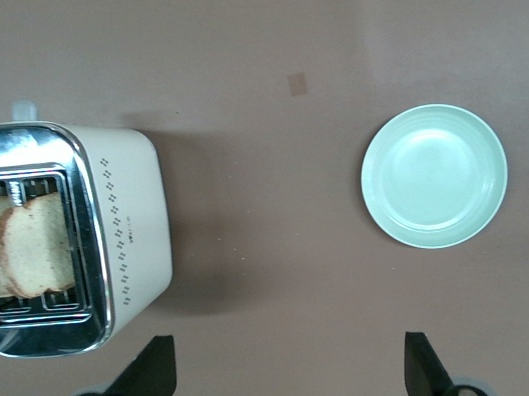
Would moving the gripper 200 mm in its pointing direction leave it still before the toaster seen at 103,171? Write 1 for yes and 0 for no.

1

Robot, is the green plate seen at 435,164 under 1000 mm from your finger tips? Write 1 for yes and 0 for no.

1

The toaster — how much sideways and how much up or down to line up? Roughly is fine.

Left 219 mm, up 67 mm.

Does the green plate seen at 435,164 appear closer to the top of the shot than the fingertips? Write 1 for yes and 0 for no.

1.

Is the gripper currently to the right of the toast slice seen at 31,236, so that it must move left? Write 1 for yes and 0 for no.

1

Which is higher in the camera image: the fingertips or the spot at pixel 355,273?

The spot at pixel 355,273.

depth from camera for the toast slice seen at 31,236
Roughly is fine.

382 mm.

